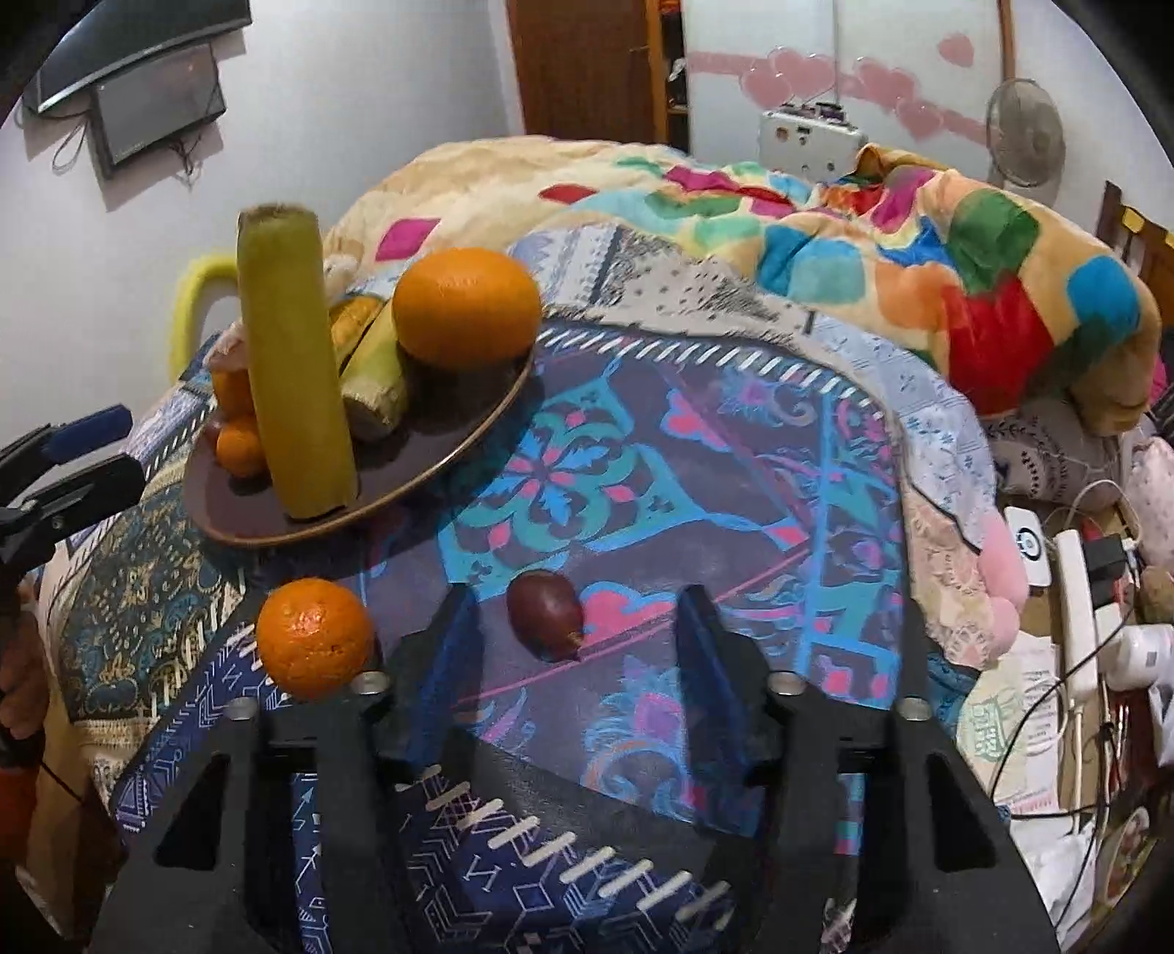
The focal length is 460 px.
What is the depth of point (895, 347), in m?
0.325
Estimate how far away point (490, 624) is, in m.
0.130
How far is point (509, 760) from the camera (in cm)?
10.2
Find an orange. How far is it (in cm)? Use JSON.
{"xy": [467, 310], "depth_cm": 15.6}
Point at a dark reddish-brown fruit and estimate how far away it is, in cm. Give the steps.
Location: (544, 607)
Endpoints: (531, 571), (561, 660)
Span in pixels = √((561 − 531)² + (660 − 571)²) = 94 px
True span ≈ 2.7 cm
Distance from the camera = focal length × true span ÷ span in pixels = 460 × 2.7 ÷ 94 = 13.2 cm
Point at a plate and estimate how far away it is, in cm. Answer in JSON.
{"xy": [454, 409], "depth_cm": 18.6}
